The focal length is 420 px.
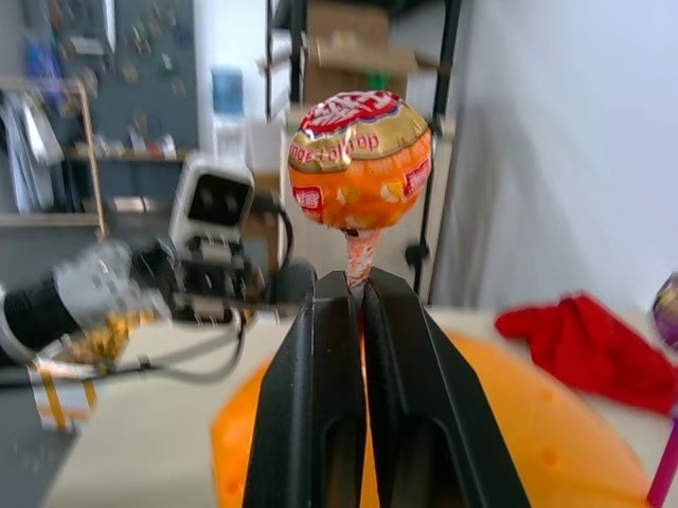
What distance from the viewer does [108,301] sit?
308mm

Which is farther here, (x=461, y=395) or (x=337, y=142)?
(x=337, y=142)

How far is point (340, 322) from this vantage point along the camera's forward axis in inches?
2.93

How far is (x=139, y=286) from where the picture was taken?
285 mm

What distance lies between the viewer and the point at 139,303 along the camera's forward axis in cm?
29.7

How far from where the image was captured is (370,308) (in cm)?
8.4

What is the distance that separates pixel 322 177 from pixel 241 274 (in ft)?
0.66

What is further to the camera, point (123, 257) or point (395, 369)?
point (123, 257)

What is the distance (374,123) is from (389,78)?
0.93m

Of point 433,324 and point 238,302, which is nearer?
point 433,324

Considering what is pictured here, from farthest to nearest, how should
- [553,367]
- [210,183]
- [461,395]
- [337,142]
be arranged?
[553,367] > [210,183] > [337,142] > [461,395]

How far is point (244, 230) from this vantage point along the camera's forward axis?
292mm

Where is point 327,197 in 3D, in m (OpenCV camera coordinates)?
(-0.001, -0.011, 0.086)

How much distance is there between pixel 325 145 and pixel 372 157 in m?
0.01

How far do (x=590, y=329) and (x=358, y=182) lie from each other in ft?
1.80

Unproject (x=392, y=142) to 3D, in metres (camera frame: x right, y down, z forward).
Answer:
(0.012, -0.022, 0.084)

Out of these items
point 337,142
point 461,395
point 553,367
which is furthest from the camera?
point 553,367

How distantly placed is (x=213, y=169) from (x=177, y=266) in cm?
6.6

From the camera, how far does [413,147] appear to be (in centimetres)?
8.5

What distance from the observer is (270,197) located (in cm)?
29.9

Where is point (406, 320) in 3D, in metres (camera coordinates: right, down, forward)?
(0.013, 0.012, 0.076)

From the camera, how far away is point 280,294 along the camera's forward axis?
0.28 m
